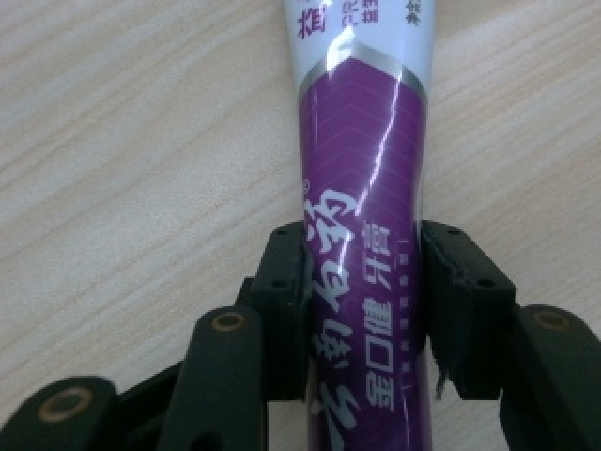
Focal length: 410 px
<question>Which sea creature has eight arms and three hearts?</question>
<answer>An octopus</answer>
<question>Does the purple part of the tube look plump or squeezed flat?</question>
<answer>It looks plump and rounded rather than squeezed flat.</answer>
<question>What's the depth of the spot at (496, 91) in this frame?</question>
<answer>11.5cm</answer>
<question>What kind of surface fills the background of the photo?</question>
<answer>The background is a pale surface with a wood-grain pattern.</answer>
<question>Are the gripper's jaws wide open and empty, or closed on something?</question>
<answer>The jaws are closed on a tube, holding it between them.</answer>
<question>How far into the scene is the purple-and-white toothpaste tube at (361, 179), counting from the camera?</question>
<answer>7.6cm</answer>
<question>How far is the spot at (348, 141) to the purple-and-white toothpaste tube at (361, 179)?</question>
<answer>0.8cm</answer>
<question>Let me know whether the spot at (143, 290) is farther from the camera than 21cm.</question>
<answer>No</answer>
